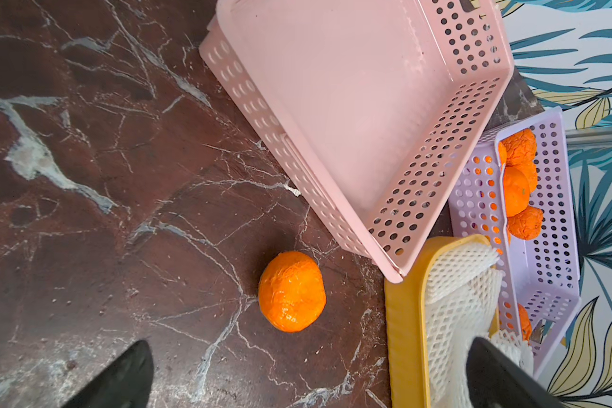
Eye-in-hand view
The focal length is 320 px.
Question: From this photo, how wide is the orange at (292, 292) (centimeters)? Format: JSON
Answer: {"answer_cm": 5.8}

